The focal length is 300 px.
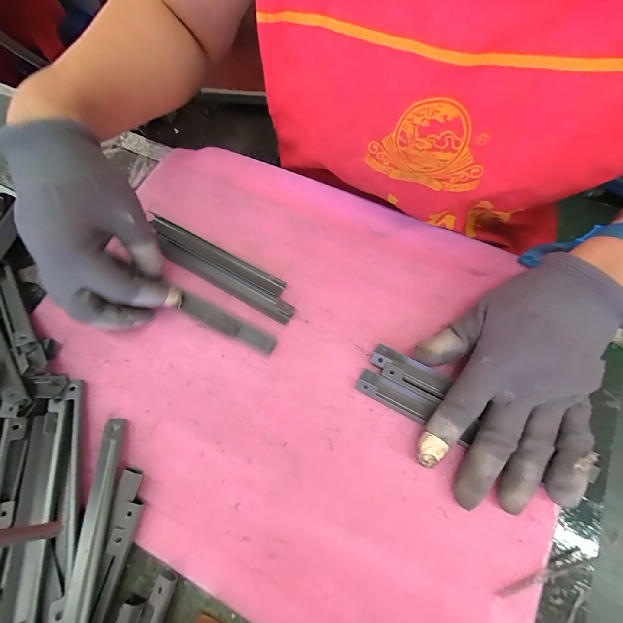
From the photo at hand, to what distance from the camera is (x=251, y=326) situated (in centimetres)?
25.0

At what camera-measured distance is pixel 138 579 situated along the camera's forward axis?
7.90 inches

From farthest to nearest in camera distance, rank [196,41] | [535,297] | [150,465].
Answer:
[196,41] > [150,465] > [535,297]

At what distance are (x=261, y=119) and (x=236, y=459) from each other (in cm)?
143.7

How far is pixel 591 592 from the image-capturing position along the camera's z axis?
188mm

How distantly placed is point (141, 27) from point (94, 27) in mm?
35

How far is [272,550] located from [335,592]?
46 millimetres

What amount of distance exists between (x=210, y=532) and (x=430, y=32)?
33.0cm

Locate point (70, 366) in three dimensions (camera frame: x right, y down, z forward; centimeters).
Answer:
(-19.5, 4.4, 24.4)

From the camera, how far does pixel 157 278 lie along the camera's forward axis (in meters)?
0.251

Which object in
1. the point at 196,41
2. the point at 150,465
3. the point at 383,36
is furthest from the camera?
the point at 196,41

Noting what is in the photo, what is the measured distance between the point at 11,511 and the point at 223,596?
0.486 feet

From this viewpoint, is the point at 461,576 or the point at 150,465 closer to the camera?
the point at 461,576

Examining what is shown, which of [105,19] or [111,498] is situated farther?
[105,19]

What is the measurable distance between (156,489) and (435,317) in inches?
9.67

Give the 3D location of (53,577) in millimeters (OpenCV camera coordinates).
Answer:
(-159, 164, 185)

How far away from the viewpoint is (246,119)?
125.5cm

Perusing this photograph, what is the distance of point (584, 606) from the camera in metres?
0.186

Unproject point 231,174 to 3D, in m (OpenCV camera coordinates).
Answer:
(-0.080, -0.137, 0.302)

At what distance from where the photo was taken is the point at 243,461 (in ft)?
0.713

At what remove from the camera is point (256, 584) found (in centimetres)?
19.4

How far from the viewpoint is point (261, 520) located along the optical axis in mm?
203
